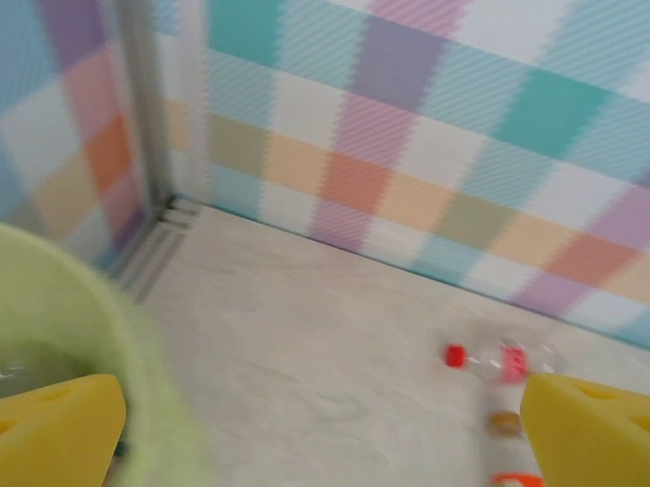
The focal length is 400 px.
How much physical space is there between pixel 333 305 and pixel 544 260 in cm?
31.5

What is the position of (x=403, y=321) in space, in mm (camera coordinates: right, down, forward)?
(124, 112, 584)

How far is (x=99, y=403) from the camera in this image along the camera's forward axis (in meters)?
0.084

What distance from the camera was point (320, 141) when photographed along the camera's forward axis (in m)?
0.527

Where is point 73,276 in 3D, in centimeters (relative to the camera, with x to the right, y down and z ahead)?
(-13.3, 1.7, 21.4)

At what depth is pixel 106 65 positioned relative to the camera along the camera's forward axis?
1.480ft

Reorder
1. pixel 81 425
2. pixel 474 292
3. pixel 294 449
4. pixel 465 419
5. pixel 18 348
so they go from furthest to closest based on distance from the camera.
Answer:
1. pixel 474 292
2. pixel 465 419
3. pixel 294 449
4. pixel 18 348
5. pixel 81 425

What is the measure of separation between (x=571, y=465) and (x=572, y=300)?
649 millimetres

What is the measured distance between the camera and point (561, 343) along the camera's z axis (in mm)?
612

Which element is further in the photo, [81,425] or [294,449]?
[294,449]

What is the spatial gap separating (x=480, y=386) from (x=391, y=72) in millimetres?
422

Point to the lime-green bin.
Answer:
[96,335]

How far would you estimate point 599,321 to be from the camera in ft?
2.096

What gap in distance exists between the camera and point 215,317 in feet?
1.745

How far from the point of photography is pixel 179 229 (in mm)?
617

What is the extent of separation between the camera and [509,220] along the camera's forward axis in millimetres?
542

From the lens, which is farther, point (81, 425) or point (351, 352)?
point (351, 352)

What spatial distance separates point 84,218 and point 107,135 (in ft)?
0.358
